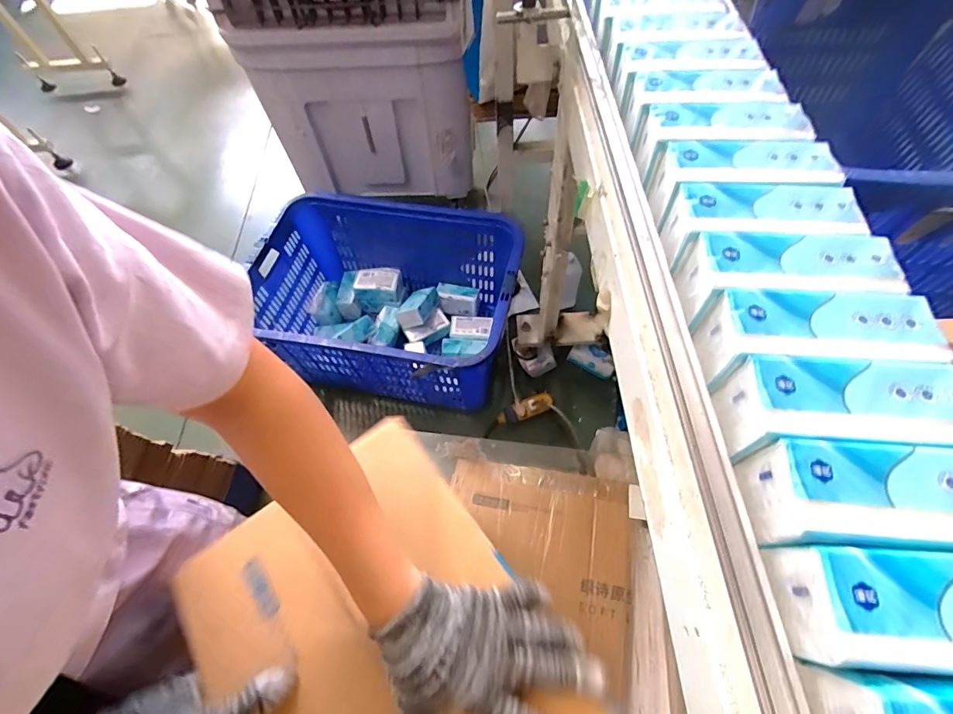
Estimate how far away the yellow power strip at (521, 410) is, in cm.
125.3
